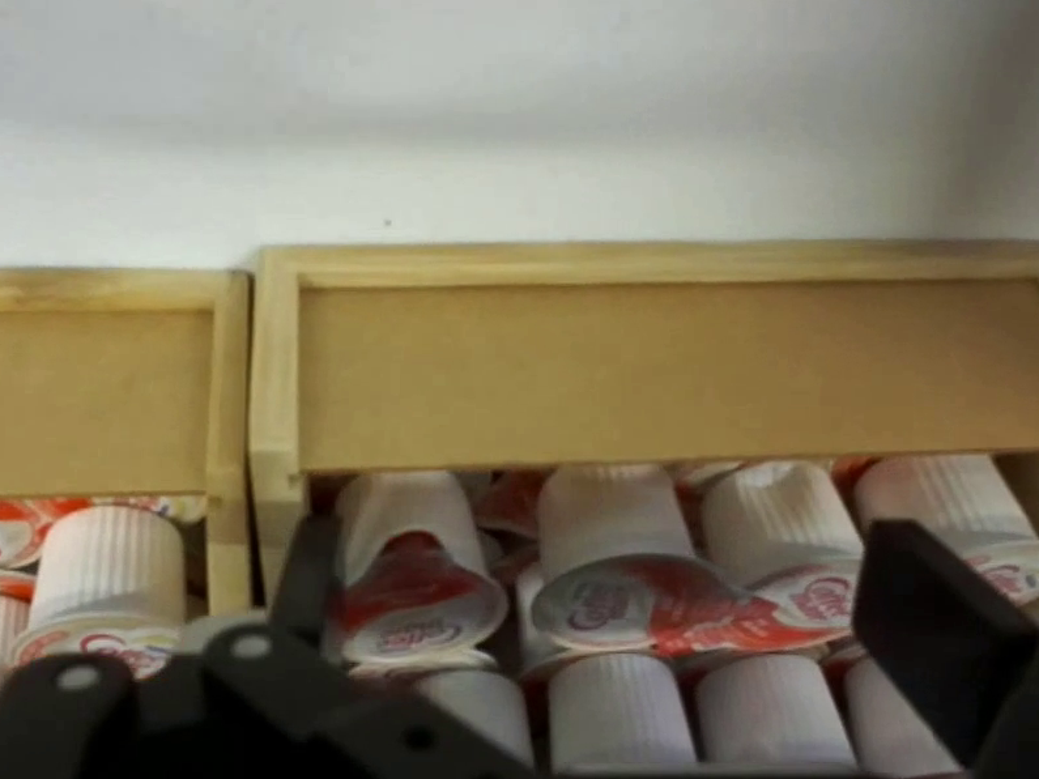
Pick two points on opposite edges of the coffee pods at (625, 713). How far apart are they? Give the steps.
True size ~ 2.7 cm
Edge pixels: (549, 713), (685, 713)
Apparent size = 685 - 549 = 136 px
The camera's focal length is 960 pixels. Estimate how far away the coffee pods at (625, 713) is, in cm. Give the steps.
Depth = focal length * true size / apparent size = 960 * 2.7 / 136 = 19.1 cm
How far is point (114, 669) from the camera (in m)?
0.111
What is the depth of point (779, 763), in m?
0.189
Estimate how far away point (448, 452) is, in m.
0.155
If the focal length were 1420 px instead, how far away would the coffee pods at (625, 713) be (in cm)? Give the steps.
Depth = focal length * true size / apparent size = 1420 * 2.7 / 136 = 28.2 cm
